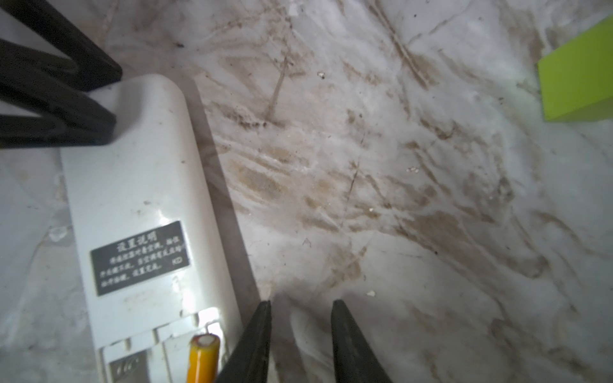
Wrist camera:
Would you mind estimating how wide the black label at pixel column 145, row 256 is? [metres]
0.017
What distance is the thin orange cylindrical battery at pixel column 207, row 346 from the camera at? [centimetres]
7.3
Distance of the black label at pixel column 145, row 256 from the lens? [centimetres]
8.4
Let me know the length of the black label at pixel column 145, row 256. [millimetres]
37
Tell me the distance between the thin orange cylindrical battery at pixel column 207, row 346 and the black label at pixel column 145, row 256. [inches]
1.6
